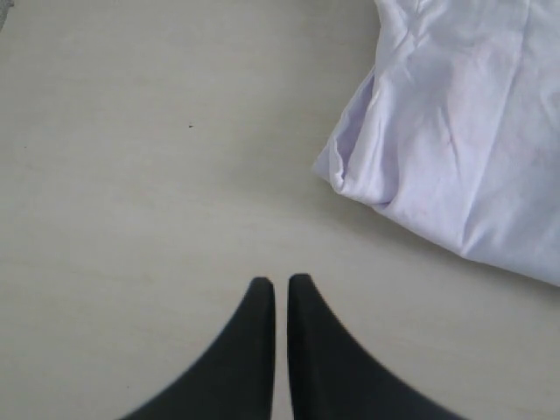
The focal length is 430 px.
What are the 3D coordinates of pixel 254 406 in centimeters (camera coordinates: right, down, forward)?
(-0.3, 3.1, 6.2)

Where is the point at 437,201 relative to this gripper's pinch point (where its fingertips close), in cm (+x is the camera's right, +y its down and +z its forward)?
(9.4, -2.8, 13.9)

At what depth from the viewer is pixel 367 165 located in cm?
26.8

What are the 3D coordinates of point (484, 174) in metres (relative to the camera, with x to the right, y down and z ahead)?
(0.124, -0.011, 0.261)

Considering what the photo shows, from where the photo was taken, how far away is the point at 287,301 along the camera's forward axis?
10.3cm

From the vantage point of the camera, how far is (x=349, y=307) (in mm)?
278

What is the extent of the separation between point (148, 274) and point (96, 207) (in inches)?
3.25

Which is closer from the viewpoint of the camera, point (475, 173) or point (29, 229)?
point (475, 173)

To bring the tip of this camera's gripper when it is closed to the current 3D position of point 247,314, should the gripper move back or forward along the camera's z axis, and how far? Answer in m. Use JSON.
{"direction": "back", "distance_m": 0.027}

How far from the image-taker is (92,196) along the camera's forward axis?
14.61 inches

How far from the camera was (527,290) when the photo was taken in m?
0.255

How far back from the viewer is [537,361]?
0.240 metres

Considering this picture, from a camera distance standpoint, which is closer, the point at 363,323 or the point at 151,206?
the point at 363,323

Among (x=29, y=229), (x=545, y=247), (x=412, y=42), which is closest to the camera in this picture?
(x=545, y=247)

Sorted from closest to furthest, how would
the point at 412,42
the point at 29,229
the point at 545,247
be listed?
the point at 545,247 < the point at 412,42 < the point at 29,229

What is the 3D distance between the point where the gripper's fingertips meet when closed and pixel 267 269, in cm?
18.4

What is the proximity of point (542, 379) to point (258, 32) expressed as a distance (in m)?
0.328

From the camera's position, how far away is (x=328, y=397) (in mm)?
64

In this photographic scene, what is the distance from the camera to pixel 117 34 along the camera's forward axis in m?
0.439

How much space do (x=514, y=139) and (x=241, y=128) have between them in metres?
0.197

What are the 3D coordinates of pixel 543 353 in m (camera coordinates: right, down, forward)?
(0.147, 0.089, 0.241)

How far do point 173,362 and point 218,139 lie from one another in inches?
6.77

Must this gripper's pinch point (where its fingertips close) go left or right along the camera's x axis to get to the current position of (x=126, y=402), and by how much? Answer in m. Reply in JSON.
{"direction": "left", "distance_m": 0.105}

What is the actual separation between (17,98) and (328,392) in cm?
48.5

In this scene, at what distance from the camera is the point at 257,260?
30.7 cm

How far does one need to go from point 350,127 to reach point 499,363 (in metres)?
0.169
